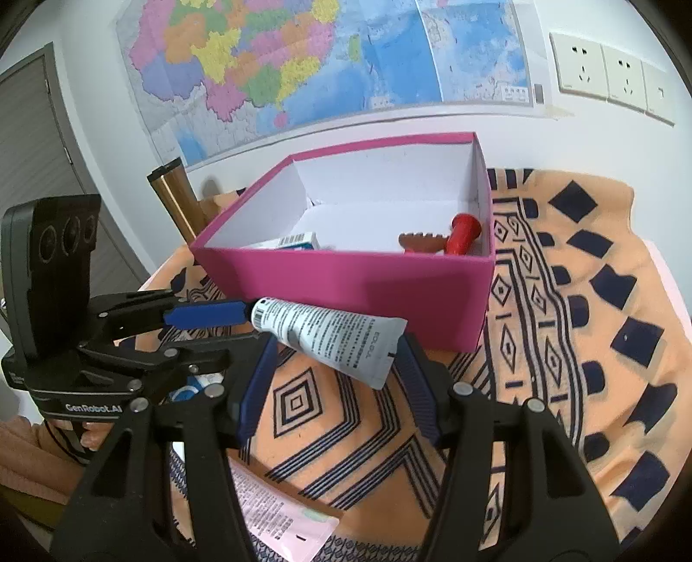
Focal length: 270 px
Query: Is the camera more than 6.2 cm away from the surface at <162, 352>?
Result: yes
Query: Is the camera more than 20 cm away from the surface at <181, 362>?
Result: no
Query: Is the camera more than 8 cm away from the surface at <474, 341>?
Result: yes
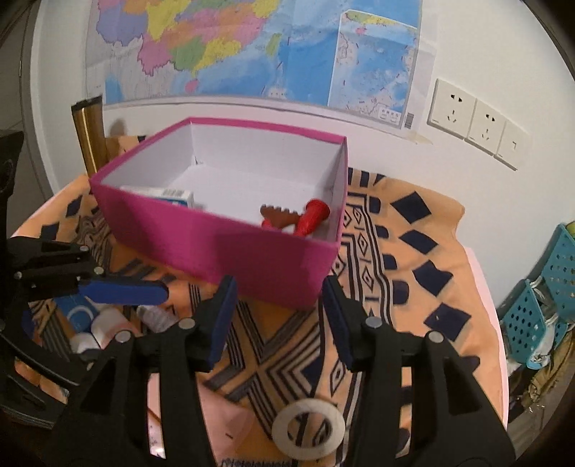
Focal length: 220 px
Query: Is the camera more than 3.9 cm away from the surface at <156, 346>?
Result: yes
Query: Is the camera more than 15 cm away from the surface at <139, 60>?
Result: yes
Query: Is the camera more than 10 cm away from the surface at <268, 336>?
Result: yes
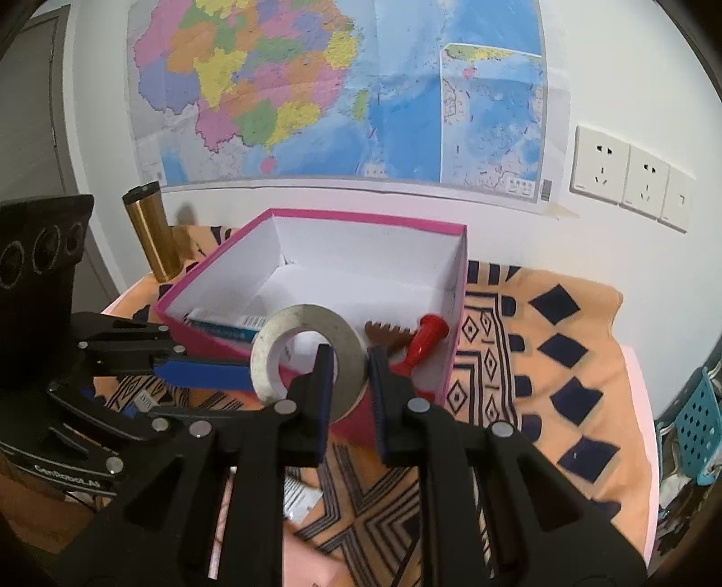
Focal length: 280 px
Query: Is the camera more than 20 cm away from the surface at <489, 275>?
Result: yes
Query: Is the camera more than 22 cm away from the surface at <299, 252>?
Result: yes
Query: Is the camera more than 40 cm away from the surface at <401, 132>?
Result: no
